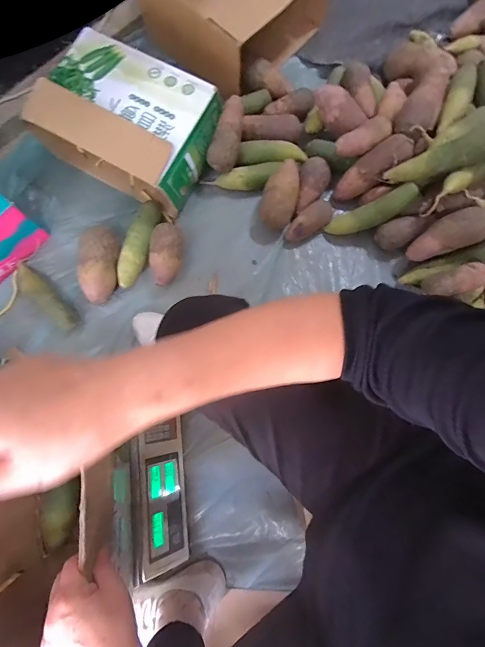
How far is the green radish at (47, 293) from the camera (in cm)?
74.2
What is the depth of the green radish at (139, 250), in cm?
77.1
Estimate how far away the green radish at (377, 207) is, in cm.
76.0
